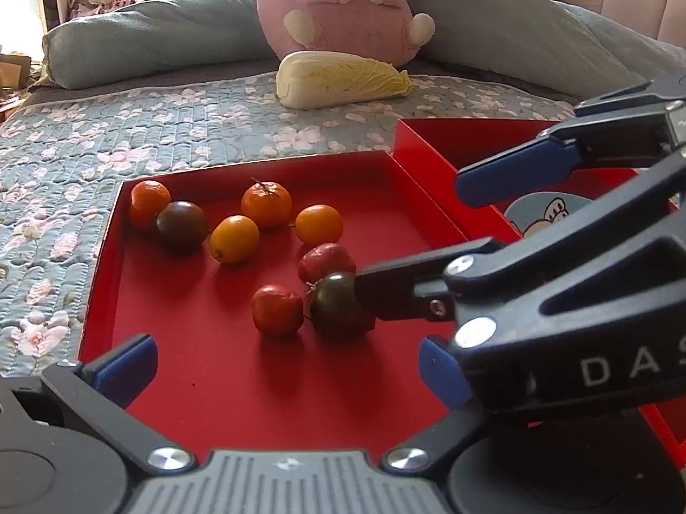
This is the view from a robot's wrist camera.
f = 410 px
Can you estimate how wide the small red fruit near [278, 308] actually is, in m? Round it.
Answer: Around 0.03 m across.
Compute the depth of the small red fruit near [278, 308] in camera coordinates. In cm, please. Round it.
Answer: It's about 22 cm away.
